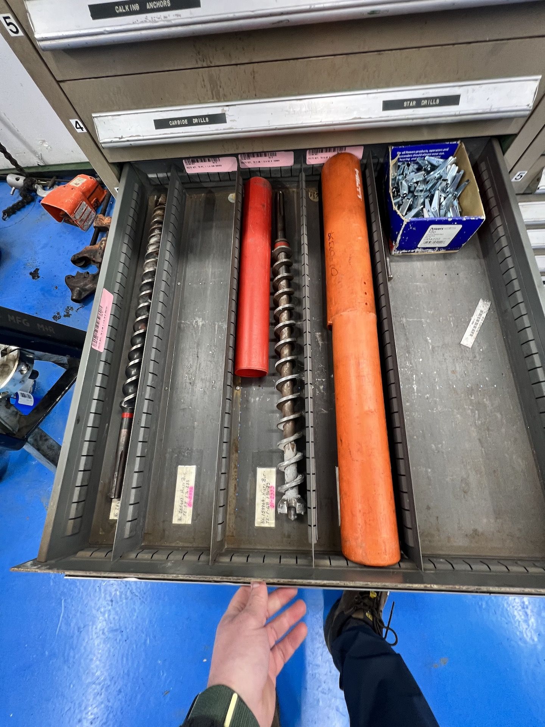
Question: Determine the length of the red plastic tube seen at (254, 281).
[A] 0.330 meters
[B] 0.150 meters
Answer: [A] 0.330 meters

Question: Before I pick it up, is the red plastic tube seen at (254, 281) wider than 0.03 meters?
[A] Yes
[B] No
Answer: [A] Yes

Question: Find the true width of the work boot.
[A] 0.126 meters
[B] 0.194 meters
[C] 0.297 meters
Answer: [A] 0.126 meters

Question: For my lab report, what is the width of the orange plastic tube seen at (357, 372)?
[A] 0.223 meters
[B] 0.122 meters
[C] 0.408 meters
[D] 0.066 meters
Answer: [D] 0.066 meters

